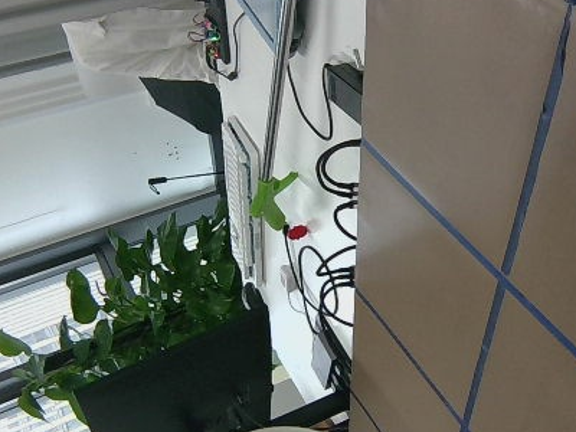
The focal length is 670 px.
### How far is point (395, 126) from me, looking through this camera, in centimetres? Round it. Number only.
65

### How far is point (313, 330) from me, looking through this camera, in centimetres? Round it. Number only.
133

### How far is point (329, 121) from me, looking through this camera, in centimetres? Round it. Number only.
97

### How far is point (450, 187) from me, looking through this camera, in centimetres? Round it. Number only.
60

